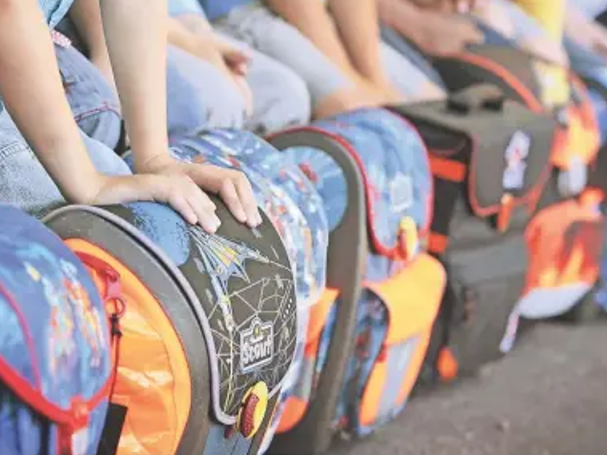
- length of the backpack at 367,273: 1.2 feet
